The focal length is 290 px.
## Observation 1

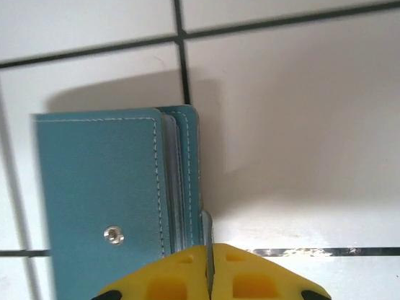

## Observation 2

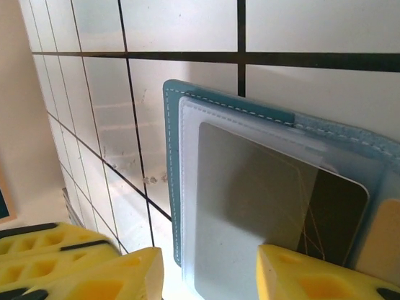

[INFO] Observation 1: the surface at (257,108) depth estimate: 12.3 cm
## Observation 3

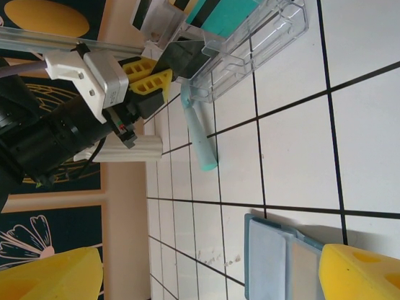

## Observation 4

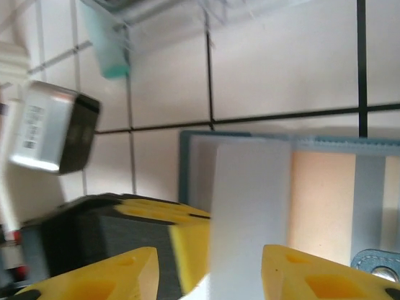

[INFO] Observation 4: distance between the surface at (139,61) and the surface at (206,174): 12.4 cm
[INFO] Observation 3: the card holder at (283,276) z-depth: 26.4 cm
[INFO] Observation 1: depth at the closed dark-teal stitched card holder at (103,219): 12.5 cm
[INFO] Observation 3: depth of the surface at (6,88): 28.2 cm
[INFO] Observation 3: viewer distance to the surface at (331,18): 23.4 cm
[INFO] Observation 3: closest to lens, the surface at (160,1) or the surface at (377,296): the surface at (377,296)
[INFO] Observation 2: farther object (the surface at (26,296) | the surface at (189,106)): the surface at (189,106)
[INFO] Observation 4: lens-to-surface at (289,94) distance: 17.0 cm
